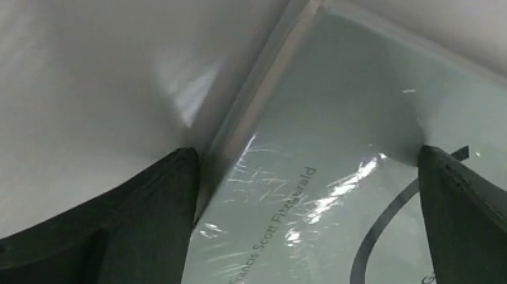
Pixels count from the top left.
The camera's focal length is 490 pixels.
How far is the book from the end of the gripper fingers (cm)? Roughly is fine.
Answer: 5cm
